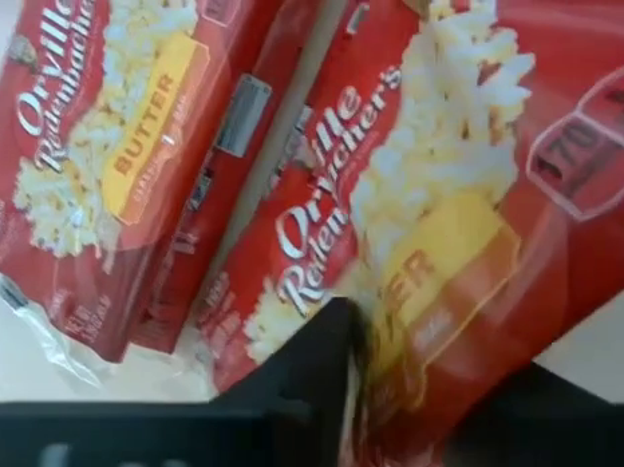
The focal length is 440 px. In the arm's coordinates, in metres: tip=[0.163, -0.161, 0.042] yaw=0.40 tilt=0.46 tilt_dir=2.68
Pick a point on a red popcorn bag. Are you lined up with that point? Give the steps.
Red popcorn bag: at (529, 141)
Spot straight below the gripper: (381, 316)
Offset right in the picture ≈ 0.031 m
Offset up in the picture ≈ 0.035 m
Picture right, in the arm's axes = (cos(yaw), sin(yaw)) = (cos(0.40), sin(0.40)) = (0.921, 0.389)
Picture up, in the arm's axes = (-sin(yaw), cos(yaw)) = (-0.389, 0.921)
Move = offset right * picture right + offset up * picture up = 0.031 * (0.921, 0.389) + 0.035 * (-0.389, 0.921) = (0.015, 0.044) m
Goal = tip + move = (0.163, -0.161) + (0.015, 0.044) = (0.178, -0.117) m
Length of the move = sqrt(0.015^2 + 0.044^2) = 0.046 m
Lined up (within 0.02 m)? 0.046 >= 0.02, so no
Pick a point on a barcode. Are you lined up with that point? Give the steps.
Barcode: at (252, 94)
Spot straight below the gripper: (381, 316)
Offset right in the picture ≈ -0.039 m
Offset up in the picture ≈ 0.061 m
Picture right, in the arm's axes = (cos(yaw), sin(yaw)) = (cos(0.40), sin(0.40)) = (0.921, 0.389)
Picture up, in the arm's axes = (-sin(yaw), cos(yaw)) = (-0.389, 0.921)
Move = offset right * picture right + offset up * picture up = -0.039 * (0.921, 0.389) + 0.061 * (-0.389, 0.921) = (-0.060, 0.041) m
Goal = tip + move = (0.163, -0.161) + (-0.060, 0.041) = (0.103, -0.120) m
Length of the move = sqrt((-0.060)^2 + 0.041^2) = 0.073 m
Lined up (within 0.02 m)? 0.073 >= 0.02, so no
